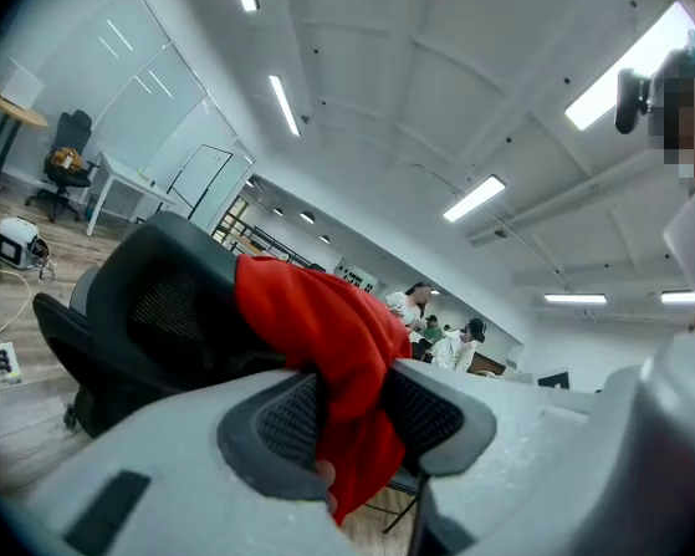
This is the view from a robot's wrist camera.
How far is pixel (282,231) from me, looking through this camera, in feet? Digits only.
18.9
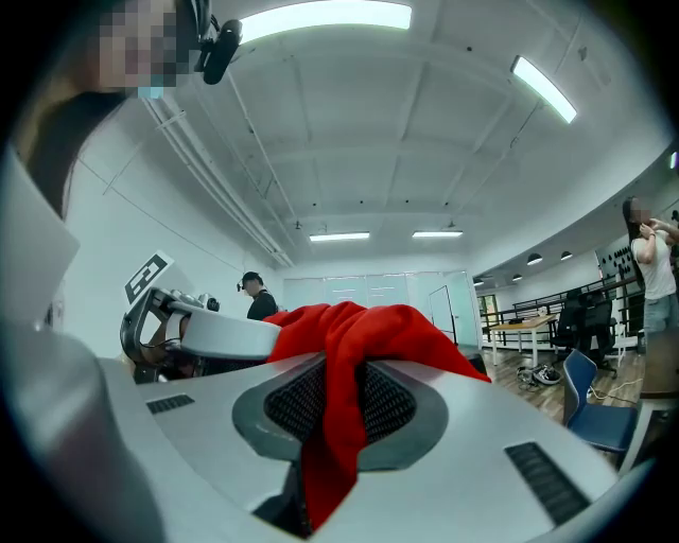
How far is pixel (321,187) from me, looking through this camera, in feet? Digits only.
9.9
